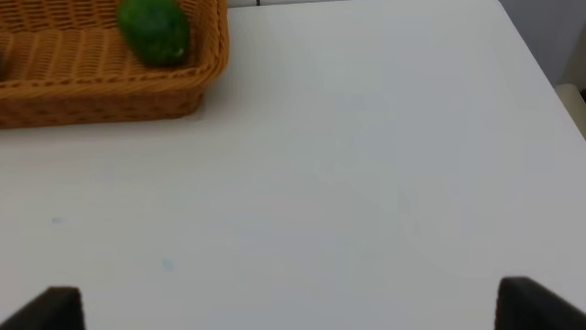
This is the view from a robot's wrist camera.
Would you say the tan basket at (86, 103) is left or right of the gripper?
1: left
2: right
1: left
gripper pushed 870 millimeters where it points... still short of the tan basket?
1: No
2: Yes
1: No
